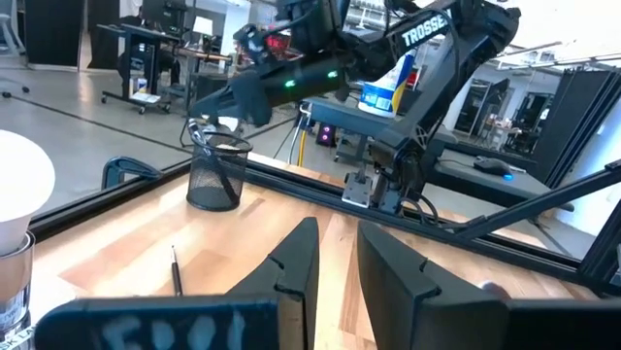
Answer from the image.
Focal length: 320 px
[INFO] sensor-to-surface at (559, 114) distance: 3.3 metres.
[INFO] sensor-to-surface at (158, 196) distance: 0.5 metres.
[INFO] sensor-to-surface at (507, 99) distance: 3.8 metres.
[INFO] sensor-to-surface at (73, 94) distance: 3.8 metres.
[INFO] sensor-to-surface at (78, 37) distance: 4.0 metres.
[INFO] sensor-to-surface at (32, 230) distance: 0.3 metres.
